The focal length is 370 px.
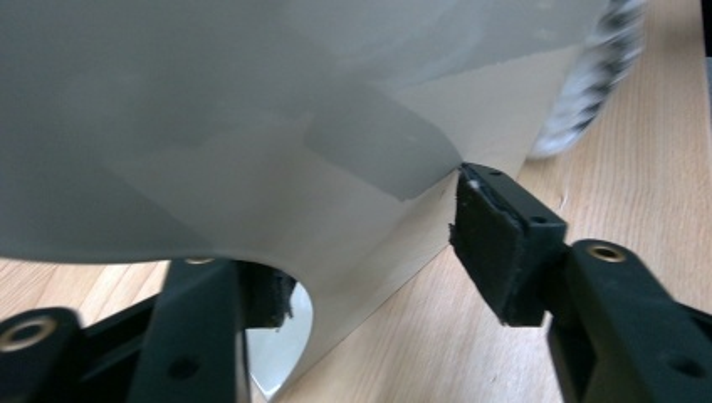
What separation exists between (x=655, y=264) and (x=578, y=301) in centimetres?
11.7

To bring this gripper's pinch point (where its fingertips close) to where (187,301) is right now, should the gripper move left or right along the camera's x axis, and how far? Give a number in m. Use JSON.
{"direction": "left", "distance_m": 0.038}

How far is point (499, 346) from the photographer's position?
0.440 ft

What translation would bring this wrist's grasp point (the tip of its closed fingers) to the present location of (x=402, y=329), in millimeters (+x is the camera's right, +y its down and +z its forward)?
(8, 47, 28)

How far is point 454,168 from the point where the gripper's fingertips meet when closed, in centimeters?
2.3

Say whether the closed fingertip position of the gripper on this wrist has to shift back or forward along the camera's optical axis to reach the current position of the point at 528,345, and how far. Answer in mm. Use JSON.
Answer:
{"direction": "forward", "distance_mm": 22}

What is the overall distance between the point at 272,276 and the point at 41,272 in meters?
0.149

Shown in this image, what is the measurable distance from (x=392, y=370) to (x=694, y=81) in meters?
0.235

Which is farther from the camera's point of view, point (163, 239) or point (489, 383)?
point (489, 383)

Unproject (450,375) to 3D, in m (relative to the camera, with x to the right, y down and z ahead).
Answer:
(0.034, 0.062, 0.130)

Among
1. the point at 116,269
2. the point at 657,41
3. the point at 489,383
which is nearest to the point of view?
the point at 489,383

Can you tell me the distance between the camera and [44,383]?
4.8 cm

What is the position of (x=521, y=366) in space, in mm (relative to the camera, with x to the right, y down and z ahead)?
(59, 59, 130)

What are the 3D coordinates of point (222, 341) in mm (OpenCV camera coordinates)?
(-20, 21, 54)

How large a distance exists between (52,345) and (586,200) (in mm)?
191

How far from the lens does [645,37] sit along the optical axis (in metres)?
0.231

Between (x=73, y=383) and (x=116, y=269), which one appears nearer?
(x=73, y=383)

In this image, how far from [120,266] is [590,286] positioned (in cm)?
17.7

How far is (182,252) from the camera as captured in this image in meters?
0.064

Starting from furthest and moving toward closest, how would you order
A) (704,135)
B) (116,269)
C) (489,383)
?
1. (704,135)
2. (116,269)
3. (489,383)

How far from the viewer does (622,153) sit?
0.182 metres

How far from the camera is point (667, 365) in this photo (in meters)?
0.048

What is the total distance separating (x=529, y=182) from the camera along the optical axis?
6.90 inches

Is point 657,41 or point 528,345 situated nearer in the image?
point 528,345

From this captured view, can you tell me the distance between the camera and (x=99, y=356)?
61 mm

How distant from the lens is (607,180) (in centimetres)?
17.3
